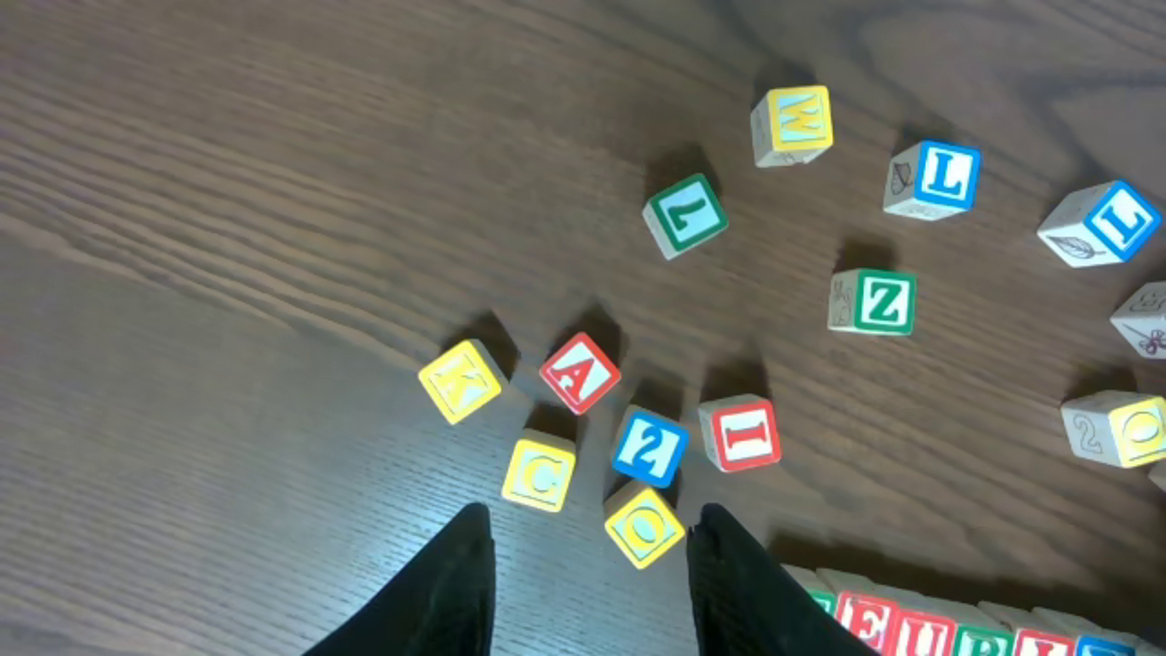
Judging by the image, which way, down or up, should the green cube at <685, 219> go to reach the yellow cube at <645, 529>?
down
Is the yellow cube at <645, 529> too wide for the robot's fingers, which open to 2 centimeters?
yep
